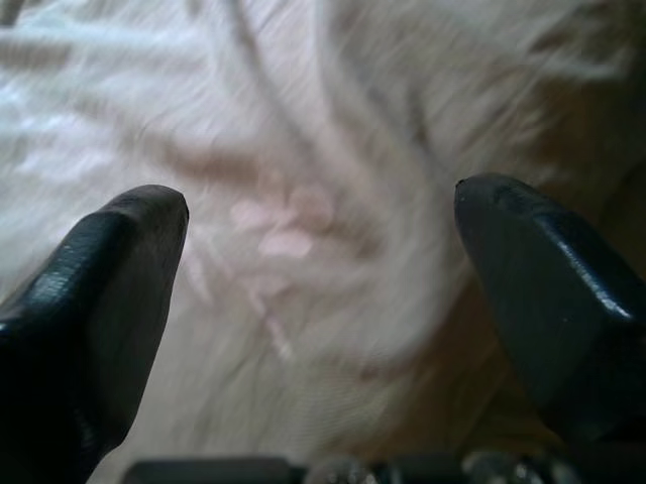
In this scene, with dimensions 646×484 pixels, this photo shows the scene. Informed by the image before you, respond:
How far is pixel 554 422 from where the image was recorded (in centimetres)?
7.0

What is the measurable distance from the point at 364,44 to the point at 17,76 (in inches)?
8.39

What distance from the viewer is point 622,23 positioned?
18.1 cm

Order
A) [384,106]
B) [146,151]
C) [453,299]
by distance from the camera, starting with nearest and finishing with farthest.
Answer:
1. [453,299]
2. [384,106]
3. [146,151]

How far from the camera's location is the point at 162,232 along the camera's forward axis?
0.084 m

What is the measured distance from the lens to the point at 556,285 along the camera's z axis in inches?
2.59

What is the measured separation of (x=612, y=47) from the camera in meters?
0.178

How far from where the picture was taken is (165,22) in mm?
237

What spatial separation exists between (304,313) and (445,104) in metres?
0.101

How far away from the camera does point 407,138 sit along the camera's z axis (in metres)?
0.155

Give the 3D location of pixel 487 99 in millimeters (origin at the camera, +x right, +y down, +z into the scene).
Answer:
(67, -56, 164)

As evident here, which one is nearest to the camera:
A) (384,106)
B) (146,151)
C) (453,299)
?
(453,299)

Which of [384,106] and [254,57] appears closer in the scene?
[384,106]

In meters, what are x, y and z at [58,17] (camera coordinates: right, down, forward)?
(-0.168, -0.141, 0.260)

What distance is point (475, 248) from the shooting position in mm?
95

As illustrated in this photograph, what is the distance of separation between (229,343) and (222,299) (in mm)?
17

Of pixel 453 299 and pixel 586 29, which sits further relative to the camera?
pixel 586 29

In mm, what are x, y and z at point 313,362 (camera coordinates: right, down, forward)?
(-3, 42, 135)

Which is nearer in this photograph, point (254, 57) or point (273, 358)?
point (273, 358)

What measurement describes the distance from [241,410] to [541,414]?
0.096m

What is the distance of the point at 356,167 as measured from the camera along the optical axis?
0.511 feet

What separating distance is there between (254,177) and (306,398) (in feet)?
0.292
